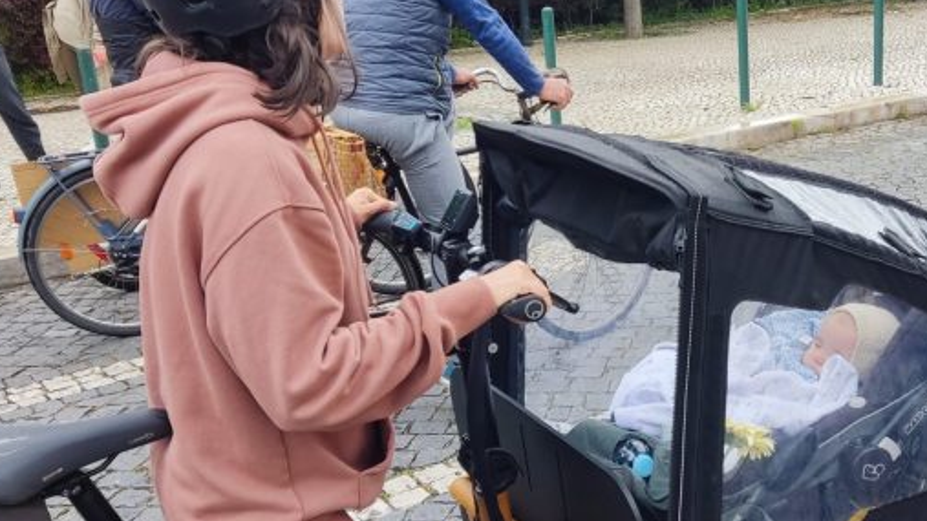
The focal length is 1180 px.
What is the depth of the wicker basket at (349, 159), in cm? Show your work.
Endpoints: (323, 126), (385, 194)
True span ≈ 36.0 cm
Span in the image = √((385 - 323)² + (194 - 126)²) = 92 px
Distance = focal length · true span / span in the image = 1180 · 36.0 / 92 = 461.7 cm
